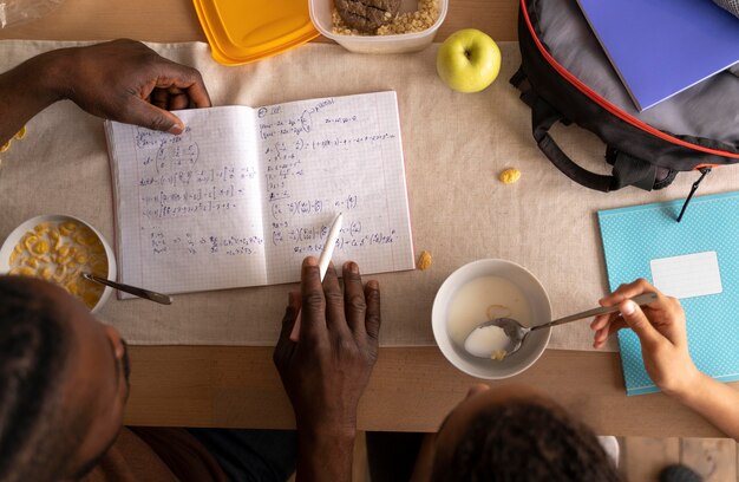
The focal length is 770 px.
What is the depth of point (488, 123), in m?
0.89
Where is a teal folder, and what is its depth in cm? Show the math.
Pixel: (685, 242)
Edges: (664, 202), (704, 372)
Apparent size = √((704 − 664)² + (372 − 202)²) = 175 px
Actual size ≈ 19.3 cm
Distance from the camera = focal length × actual size / apparent size = 770 × 19.3 / 175 = 84.9 cm
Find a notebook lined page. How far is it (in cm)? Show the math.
Pixel: (334, 182)
Edges: (322, 99), (339, 267)
Apparent size = √((339 − 322)² + (267 − 99)²) = 169 px
Actual size ≈ 19.5 cm
Distance from the camera = focal length × actual size / apparent size = 770 × 19.5 / 169 = 88.8 cm
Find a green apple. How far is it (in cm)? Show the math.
Pixel: (469, 60)
Edges: (439, 76), (497, 45)
Apparent size = √((497 − 439)² + (76 − 45)²) = 66 px
Actual size ≈ 7.2 cm
Distance from the camera = focal length × actual size / apparent size = 770 × 7.2 / 66 = 84.0 cm
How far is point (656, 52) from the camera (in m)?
0.80
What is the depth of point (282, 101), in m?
0.92
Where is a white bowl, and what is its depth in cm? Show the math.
Pixel: (534, 307)
Edges: (486, 378), (499, 260)
Apparent size = √((499 − 486)² + (378 − 260)²) = 119 px
Actual size ≈ 12.7 cm
Distance from the camera = focal length × actual size / apparent size = 770 × 12.7 / 119 = 82.2 cm
